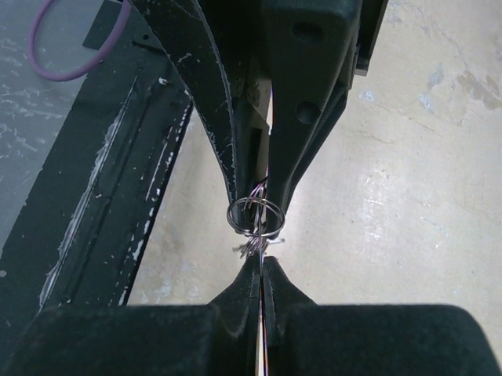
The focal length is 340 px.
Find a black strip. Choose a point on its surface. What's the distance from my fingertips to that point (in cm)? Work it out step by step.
Where the fingertips would meet: pixel (262, 253), depth ≈ 14.8 cm
Black strip: pixel (100, 260), depth ≈ 29.9 cm
Ahead = object depth - fingertip depth = 29.9 - 14.8 = 15.1 cm
Right of the fingertips ≈ -14.5 cm
Down from the fingertips ≈ 3.4 cm
Distance = sqrt(ahead^2 + right^2 + down^2) = sqrt(15.1^2 + (-14.5)^2 + 3.4^2) = 21.2 cm
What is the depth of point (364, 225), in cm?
33.9
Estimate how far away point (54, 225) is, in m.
0.30
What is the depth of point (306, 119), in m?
0.11
